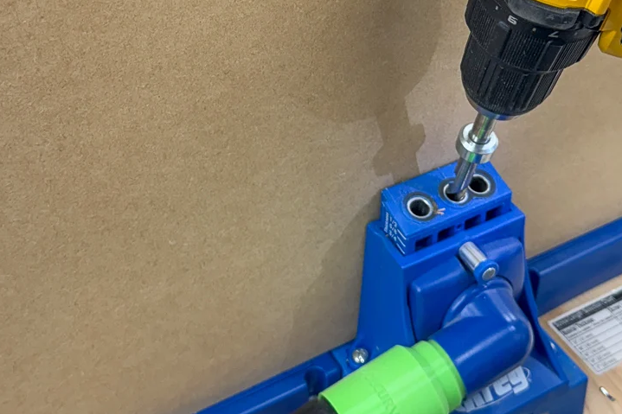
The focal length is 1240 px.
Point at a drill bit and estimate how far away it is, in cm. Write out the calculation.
Position in the image: (472, 152)
Opposite edges: (453, 199), (488, 113)
Size in pixels = √((488 - 453)² + (199 - 113)²) = 93 px
Physical size ≈ 5.2 cm
Depth = focal length · physical size / size in pixels = 1240 · 5.2 / 93 = 69.3 cm
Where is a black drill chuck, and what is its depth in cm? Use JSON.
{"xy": [516, 45], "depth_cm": 60.8}
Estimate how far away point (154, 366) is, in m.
0.70
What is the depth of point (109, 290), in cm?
65.8
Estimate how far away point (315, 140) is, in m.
0.68
